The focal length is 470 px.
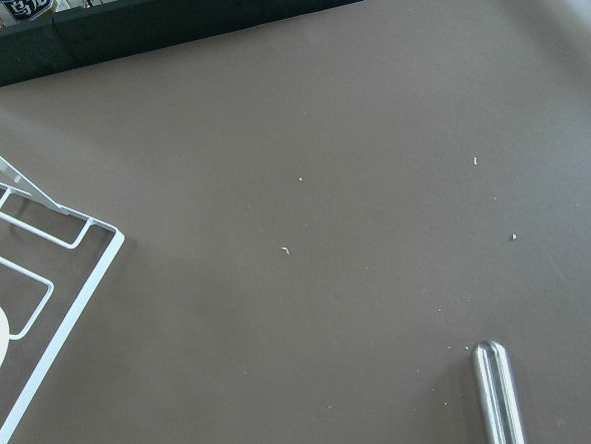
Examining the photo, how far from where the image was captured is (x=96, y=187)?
390 millimetres

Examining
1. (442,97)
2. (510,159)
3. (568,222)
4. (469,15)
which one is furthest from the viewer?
(469,15)

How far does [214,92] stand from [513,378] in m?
0.335

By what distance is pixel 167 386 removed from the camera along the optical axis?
0.326 m

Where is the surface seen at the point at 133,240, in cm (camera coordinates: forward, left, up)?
(37.0, 12.8, -1.4)

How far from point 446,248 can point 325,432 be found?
6.36 inches

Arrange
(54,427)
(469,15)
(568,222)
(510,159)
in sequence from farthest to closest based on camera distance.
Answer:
(469,15)
(510,159)
(568,222)
(54,427)

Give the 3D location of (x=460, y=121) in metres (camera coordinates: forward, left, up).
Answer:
(0.405, -0.144, 0.087)

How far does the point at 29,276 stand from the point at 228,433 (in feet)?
0.584

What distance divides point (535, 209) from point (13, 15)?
0.473m

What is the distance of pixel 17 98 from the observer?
43.0cm

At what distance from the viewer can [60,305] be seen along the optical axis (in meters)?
0.350

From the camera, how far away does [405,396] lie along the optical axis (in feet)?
1.045

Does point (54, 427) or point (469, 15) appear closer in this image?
point (54, 427)

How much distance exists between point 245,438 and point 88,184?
238mm

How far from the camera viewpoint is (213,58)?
442 millimetres

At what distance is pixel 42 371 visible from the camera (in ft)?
1.077

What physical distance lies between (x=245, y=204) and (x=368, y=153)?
11.2cm

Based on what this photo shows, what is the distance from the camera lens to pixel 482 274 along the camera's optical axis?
35.1 centimetres

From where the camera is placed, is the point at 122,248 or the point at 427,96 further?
the point at 427,96

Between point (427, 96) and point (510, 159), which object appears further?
point (427, 96)

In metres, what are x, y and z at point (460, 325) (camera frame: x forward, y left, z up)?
(0.336, -0.119, -0.074)

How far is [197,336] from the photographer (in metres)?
0.339
